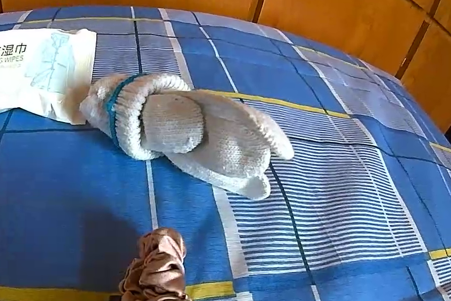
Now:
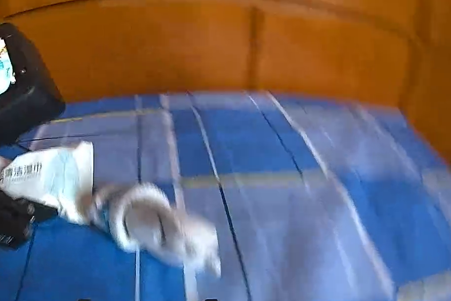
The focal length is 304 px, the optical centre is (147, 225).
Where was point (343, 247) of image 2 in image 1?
[378, 191]
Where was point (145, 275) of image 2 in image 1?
[162, 193]
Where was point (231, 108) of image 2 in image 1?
[239, 33]
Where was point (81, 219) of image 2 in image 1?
[71, 119]
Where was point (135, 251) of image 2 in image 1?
[146, 161]
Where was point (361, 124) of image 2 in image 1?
[370, 78]
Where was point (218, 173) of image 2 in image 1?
[238, 90]
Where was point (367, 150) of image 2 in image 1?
[379, 103]
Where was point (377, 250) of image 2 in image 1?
[406, 202]
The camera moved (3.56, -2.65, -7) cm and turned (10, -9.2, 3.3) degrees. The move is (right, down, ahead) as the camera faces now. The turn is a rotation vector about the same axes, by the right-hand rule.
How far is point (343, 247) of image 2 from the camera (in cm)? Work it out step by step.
In image 1: (378, 191)
Lens distortion: too large to triangulate
Depth by eye ≈ 23.0 cm
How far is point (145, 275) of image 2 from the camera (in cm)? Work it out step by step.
In image 1: (162, 193)
Lens distortion: small
Corrected for the turn = (162, 193) rotated by (-10, 9.2, -3.3) degrees = (211, 244)
Parallax in x = 211 - 145 = 66 px
Pixels from centre = 211 - 147 = 64 px
Depth = (focal length × move right - pixels from centre × move ahead) / parallax = (304 × 3.56 - 64 × (-7)) / 66 = (1082.24 - (-448)) / 66 = 1530.24 / 66 = 23.2 cm
